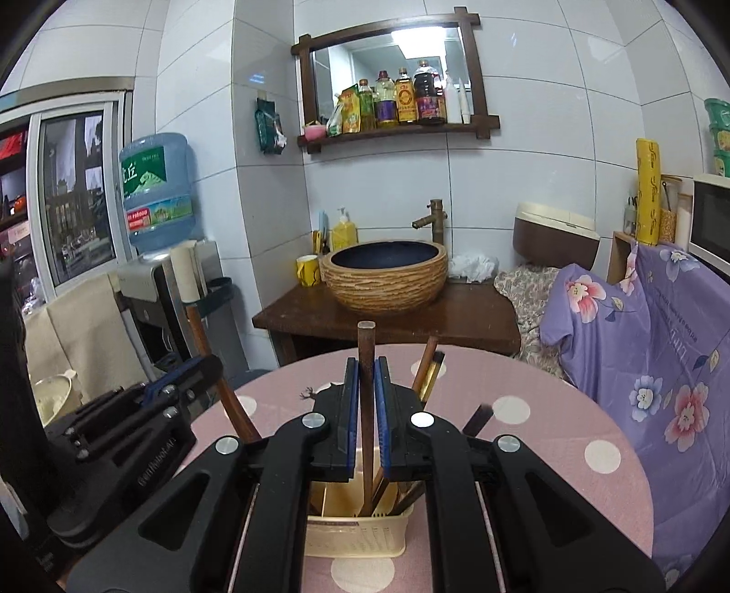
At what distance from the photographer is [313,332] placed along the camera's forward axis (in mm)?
785

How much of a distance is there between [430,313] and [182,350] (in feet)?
2.575

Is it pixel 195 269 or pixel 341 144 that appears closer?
pixel 195 269

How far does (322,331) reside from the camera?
0.773 m

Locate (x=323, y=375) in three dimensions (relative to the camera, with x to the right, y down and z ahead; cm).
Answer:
(-8.8, 16.8, 56.1)

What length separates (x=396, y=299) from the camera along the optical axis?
0.725 meters

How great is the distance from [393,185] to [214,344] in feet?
2.905

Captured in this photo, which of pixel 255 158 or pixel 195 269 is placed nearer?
pixel 195 269

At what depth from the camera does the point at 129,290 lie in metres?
0.716

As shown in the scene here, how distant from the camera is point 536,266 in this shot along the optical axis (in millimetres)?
777

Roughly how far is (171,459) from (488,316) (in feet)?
2.495

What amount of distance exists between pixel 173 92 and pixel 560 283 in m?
1.469

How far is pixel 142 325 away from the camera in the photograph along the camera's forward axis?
807 millimetres

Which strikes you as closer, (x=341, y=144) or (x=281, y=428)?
(x=281, y=428)

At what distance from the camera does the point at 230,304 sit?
96.8 cm

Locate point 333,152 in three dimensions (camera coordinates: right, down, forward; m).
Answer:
(-0.130, -0.573, 1.023)

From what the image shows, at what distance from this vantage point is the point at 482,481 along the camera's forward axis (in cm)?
6.2
